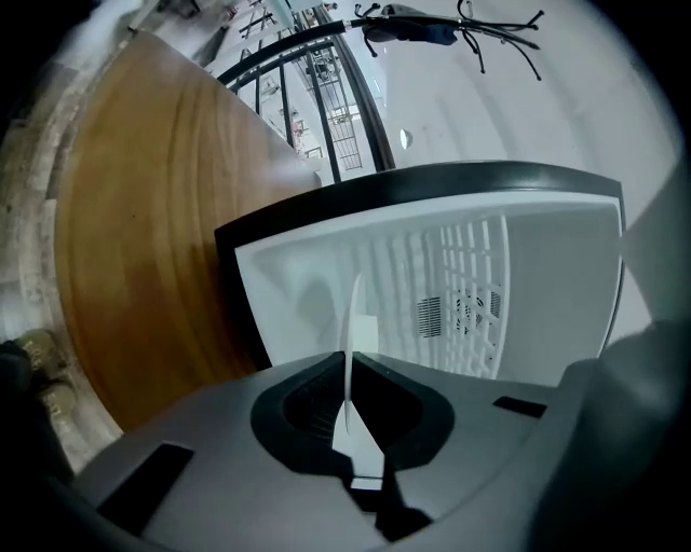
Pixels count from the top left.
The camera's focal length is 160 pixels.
Prompt: Hey, which is nearer the camera, the spot at pixel (x=454, y=164) or the spot at pixel (x=376, y=277)?
Response: the spot at pixel (x=454, y=164)

Prompt: Which is further off, the spot at pixel (x=391, y=377) or the spot at pixel (x=409, y=341)?
Response: the spot at pixel (x=409, y=341)

Prompt: Find the difference in distance from the camera, the spot at pixel (x=388, y=345) versus the spot at pixel (x=487, y=182). (Unit: cm)
Response: about 25.6 cm

